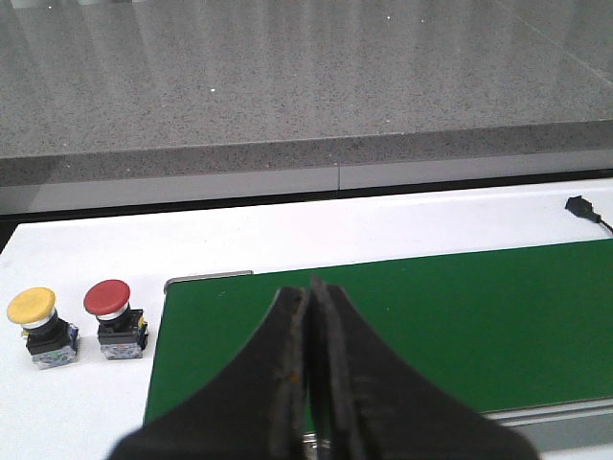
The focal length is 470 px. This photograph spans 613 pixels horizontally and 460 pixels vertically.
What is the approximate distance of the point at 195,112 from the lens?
24.54 inches

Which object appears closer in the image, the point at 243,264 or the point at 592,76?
the point at 243,264

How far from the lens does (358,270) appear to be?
0.43m

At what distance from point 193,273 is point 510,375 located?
335 millimetres

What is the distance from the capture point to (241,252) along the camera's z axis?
1.809 ft

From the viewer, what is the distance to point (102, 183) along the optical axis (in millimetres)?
590

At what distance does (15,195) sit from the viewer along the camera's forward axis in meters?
0.59

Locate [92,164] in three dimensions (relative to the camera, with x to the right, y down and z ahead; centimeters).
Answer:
(-25.7, -5.3, 56.5)

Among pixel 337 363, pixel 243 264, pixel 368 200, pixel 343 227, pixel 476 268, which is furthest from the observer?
pixel 368 200

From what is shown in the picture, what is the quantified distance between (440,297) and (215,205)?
33.5 centimetres

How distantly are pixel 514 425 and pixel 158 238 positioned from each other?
1.394ft

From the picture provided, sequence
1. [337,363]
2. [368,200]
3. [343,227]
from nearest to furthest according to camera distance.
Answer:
[337,363] < [343,227] < [368,200]

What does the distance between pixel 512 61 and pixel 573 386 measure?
20.65 inches

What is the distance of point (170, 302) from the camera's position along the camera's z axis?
1.346 ft

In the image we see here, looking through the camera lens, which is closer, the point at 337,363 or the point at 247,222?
the point at 337,363

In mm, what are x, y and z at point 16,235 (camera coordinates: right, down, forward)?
(-362, 33, 590)

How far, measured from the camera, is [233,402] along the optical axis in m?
0.06

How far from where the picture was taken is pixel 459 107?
1.988ft

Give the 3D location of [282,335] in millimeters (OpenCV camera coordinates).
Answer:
(-5, 23, 86)

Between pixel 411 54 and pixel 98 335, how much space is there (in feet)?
1.97

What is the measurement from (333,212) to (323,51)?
0.31 metres

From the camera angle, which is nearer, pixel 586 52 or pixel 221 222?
pixel 221 222

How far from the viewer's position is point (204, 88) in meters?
0.68
